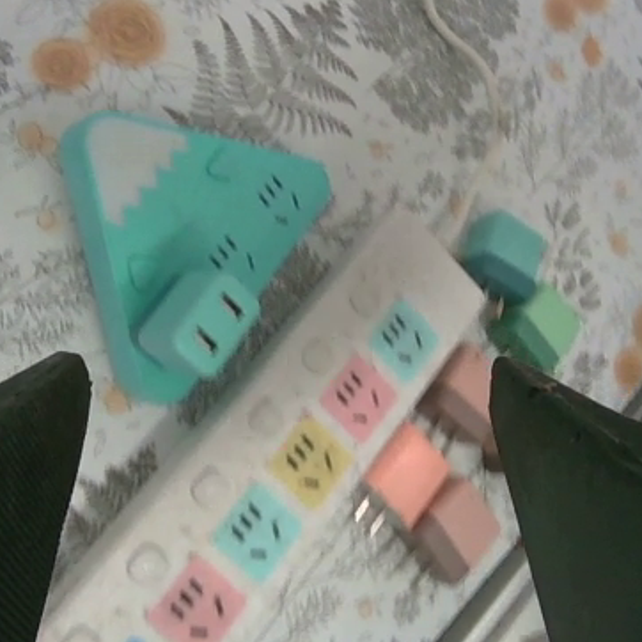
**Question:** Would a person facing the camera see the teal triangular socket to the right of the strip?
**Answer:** yes

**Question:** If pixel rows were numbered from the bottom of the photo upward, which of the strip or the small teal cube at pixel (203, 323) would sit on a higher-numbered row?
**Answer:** the small teal cube

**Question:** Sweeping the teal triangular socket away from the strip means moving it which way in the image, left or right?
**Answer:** left

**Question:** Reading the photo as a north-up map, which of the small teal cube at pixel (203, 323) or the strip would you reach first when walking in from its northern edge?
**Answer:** the small teal cube

